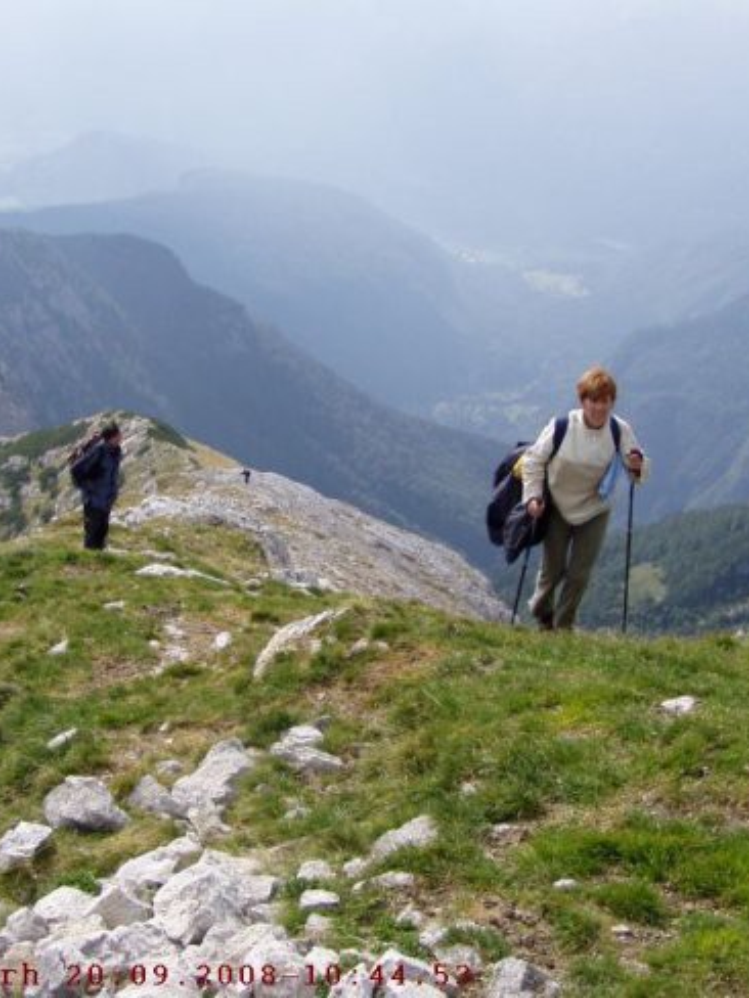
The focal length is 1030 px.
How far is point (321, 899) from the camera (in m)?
9.336
